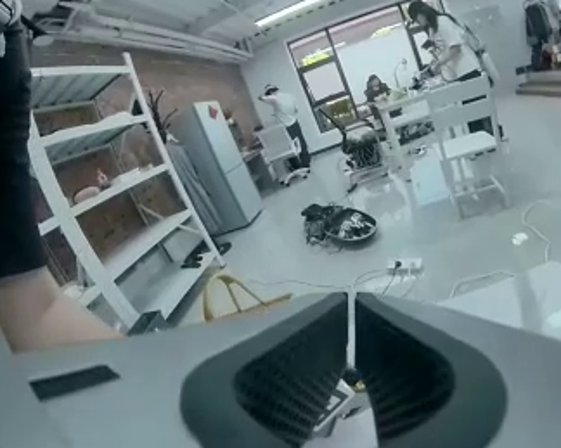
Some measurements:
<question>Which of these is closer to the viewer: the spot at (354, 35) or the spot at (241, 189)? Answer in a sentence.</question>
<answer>In the comparison between the spot at (354, 35) and the spot at (241, 189), the closer to the camera is the spot at (241, 189).</answer>
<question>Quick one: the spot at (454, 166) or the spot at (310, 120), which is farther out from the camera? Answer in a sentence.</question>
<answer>Measured from the camera, the farther of the spot at (310, 120) and the spot at (454, 166) is the spot at (310, 120).</answer>
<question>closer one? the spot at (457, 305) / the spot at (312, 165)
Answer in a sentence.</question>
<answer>Checking the spot at (457, 305) against the spot at (312, 165), the one with less depth is the spot at (457, 305).</answer>
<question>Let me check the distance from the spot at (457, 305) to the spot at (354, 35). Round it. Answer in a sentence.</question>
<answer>The spot at (457, 305) and the spot at (354, 35) are 17 feet apart.</answer>
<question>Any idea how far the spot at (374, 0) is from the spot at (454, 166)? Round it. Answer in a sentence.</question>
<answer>The actual distance between the spot at (374, 0) and the spot at (454, 166) is close to 12 feet.</answer>
